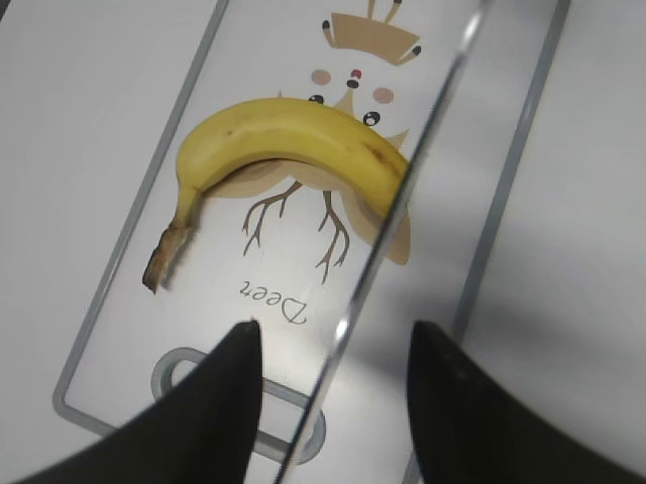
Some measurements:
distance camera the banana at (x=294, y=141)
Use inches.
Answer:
11 in.
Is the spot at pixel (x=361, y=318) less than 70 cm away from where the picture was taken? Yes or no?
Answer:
Yes.
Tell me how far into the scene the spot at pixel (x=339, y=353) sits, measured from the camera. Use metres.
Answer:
0.30 m.
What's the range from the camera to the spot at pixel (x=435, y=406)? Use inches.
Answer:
4 in.
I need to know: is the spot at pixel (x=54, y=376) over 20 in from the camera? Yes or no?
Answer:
No.
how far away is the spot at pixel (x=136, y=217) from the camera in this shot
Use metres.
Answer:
0.33 m.
